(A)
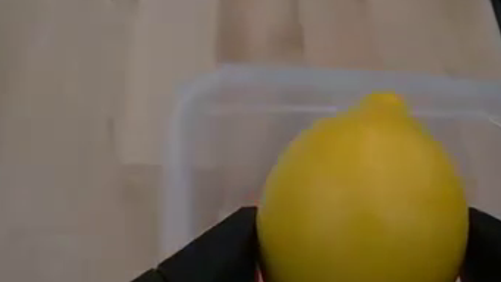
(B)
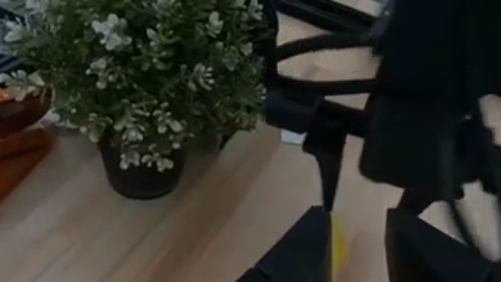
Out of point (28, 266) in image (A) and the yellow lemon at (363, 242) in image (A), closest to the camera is the yellow lemon at (363, 242) in image (A).
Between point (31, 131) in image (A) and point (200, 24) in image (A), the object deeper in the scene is point (200, 24) in image (A).
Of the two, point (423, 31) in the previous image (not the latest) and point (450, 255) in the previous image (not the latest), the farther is point (423, 31) in the previous image (not the latest).
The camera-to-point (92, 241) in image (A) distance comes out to 21.4 centimetres.
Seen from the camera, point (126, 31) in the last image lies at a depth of 31.4 centimetres.
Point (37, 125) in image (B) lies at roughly 49.4 centimetres from the camera.
